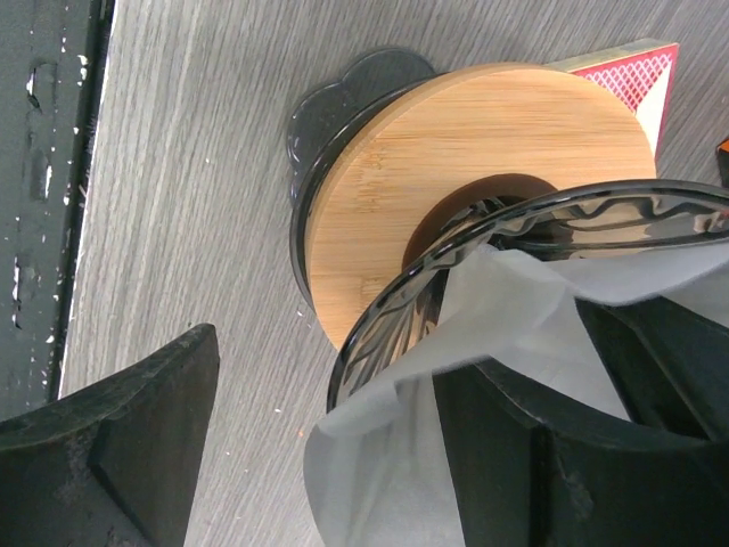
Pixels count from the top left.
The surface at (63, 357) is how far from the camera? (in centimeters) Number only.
25.5
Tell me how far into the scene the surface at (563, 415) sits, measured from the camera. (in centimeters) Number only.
8.3
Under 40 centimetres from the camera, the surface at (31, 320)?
yes
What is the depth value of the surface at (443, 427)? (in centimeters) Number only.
13.6
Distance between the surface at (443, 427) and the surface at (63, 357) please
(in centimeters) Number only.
22.0
